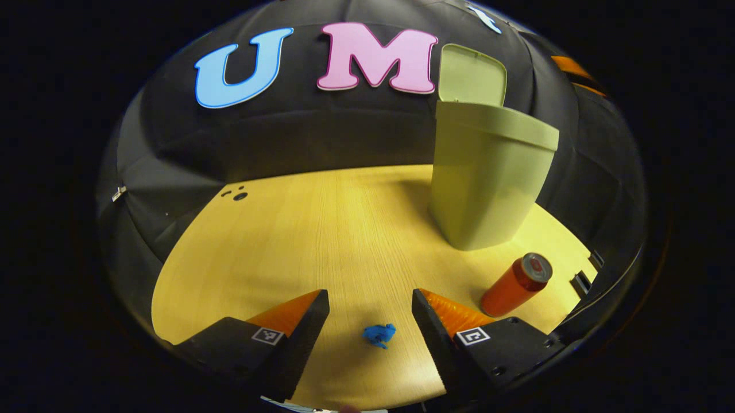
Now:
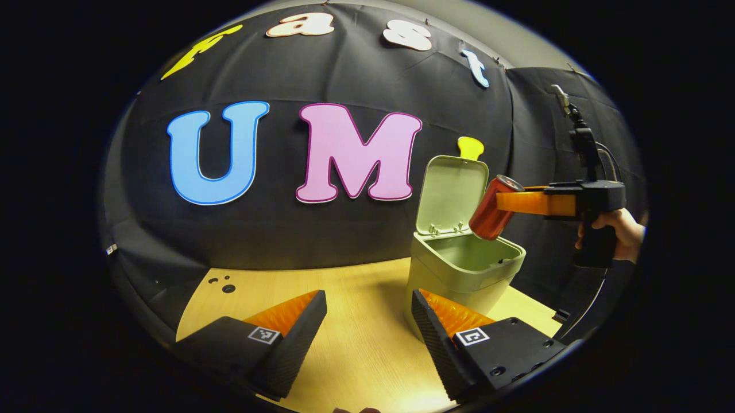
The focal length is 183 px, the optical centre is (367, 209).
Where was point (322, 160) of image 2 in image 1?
[343, 57]
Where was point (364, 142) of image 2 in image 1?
[383, 46]
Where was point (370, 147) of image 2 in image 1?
[389, 49]
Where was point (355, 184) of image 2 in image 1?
[376, 75]
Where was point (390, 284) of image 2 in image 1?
[413, 182]
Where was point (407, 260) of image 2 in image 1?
[431, 166]
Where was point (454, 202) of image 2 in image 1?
[474, 83]
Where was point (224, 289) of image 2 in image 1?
[235, 198]
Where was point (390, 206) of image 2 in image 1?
[412, 98]
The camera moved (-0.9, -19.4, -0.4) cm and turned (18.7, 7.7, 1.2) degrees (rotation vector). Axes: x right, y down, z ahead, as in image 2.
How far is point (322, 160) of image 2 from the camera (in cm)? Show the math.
In image 1: (343, 57)
Lens distortion: too large to triangulate
Depth ≈ 45.2 cm
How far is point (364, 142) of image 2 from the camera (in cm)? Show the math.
In image 1: (383, 46)
Lens distortion: too large to triangulate
Depth ≈ 46.9 cm
